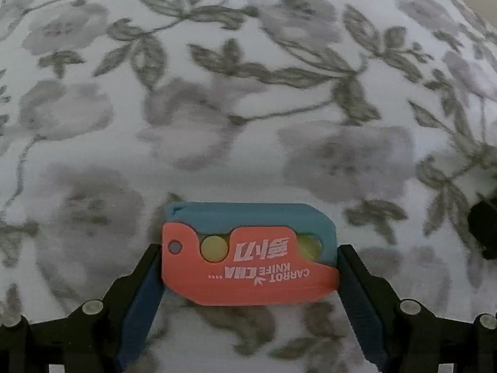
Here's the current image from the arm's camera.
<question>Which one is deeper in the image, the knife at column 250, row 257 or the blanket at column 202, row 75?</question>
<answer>The blanket.</answer>
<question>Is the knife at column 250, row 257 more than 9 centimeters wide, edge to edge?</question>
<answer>No.</answer>
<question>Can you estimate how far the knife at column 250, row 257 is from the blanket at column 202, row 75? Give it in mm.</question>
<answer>103 millimeters.</answer>
